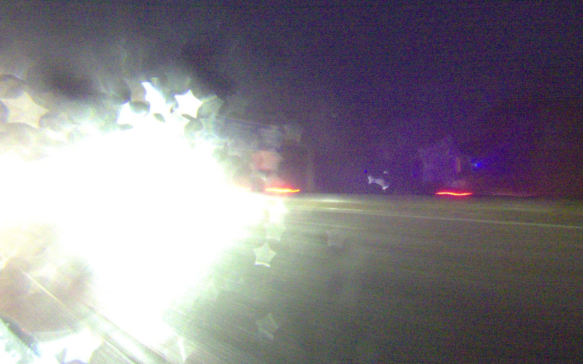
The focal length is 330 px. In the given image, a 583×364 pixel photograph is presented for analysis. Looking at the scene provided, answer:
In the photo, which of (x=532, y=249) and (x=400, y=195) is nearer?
(x=532, y=249)

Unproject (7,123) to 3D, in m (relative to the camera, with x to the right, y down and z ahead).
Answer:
(-3.07, -0.61, 3.54)

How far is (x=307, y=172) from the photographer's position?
4998cm

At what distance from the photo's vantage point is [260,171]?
41119 mm

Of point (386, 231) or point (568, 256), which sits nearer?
point (568, 256)

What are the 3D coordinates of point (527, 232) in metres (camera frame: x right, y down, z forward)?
(6.24, 1.30, 8.74)

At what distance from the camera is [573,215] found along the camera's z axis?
10.5 metres

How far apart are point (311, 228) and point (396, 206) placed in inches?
223

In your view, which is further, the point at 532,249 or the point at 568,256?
the point at 532,249

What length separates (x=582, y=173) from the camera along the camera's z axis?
31005 mm

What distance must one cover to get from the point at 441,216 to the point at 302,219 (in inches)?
215

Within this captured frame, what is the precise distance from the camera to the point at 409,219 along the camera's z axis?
12382 millimetres

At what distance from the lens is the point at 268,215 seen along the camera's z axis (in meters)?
14.0

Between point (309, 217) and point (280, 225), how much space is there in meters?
2.61

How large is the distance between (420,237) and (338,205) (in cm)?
775

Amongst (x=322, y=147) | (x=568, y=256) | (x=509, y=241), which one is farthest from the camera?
(x=509, y=241)

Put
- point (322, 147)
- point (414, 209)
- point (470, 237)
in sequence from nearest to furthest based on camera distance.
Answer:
point (322, 147)
point (470, 237)
point (414, 209)

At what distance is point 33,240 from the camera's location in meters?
8.71

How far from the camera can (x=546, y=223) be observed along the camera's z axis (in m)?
10.4

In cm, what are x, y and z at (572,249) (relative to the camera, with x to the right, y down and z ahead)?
(579, 134, 682)

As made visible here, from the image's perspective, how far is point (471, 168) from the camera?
6373 cm

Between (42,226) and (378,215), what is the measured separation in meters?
12.6

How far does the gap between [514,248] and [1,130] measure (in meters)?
8.70
